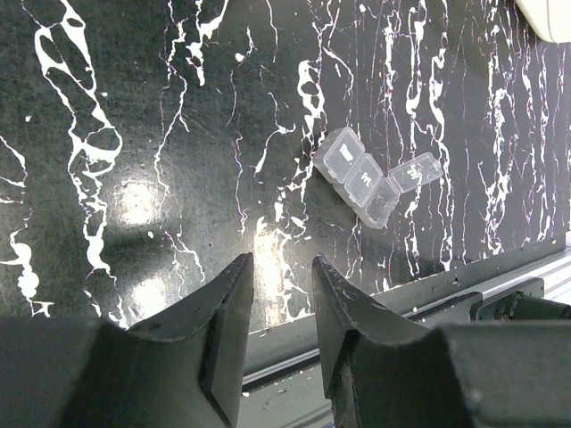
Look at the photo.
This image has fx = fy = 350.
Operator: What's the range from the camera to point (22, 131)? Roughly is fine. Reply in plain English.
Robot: From the lens, point (22, 131) is about 172 millimeters away.
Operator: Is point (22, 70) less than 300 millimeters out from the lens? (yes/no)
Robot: Yes.
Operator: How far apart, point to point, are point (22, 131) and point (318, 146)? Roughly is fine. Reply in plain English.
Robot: Point (22, 131) and point (318, 146) sit about 190 millimeters from each other.
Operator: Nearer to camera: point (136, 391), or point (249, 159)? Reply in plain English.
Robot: When point (136, 391) and point (249, 159) are compared by distance to the camera, the closer is point (136, 391).
